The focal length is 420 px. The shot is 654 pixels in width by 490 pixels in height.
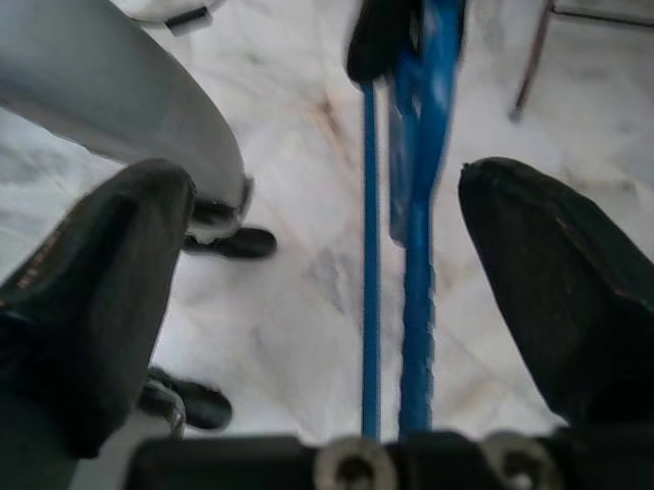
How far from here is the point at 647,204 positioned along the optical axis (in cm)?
89.3

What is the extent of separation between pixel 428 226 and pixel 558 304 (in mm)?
61

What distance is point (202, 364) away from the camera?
0.75 m

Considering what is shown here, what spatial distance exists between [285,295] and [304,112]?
0.43 meters

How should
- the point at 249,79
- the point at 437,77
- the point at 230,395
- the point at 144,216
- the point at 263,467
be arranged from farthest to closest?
the point at 249,79 > the point at 230,395 > the point at 437,77 > the point at 144,216 > the point at 263,467

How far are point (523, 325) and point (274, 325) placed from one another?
0.73m

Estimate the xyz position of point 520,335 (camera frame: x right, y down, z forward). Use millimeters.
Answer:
(37, 19, 79)

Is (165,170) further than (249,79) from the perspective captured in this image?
No

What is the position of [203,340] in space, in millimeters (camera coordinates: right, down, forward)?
(-226, 188, 766)

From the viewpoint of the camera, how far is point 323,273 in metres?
0.82

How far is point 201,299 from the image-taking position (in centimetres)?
79.1

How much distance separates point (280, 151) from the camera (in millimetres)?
925

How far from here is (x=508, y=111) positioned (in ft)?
3.21

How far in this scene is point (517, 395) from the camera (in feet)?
2.50

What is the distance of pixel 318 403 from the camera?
72.9 centimetres

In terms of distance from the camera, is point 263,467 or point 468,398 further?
point 468,398

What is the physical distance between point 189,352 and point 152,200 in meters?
0.75

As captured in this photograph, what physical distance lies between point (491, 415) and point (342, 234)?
0.44 meters

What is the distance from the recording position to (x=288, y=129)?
3.072 feet

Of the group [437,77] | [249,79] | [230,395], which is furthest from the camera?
[249,79]

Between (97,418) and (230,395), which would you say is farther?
(230,395)

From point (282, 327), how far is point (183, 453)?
0.74 m

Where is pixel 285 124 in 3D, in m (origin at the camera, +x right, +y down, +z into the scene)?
(-0.092, -0.261, 0.938)
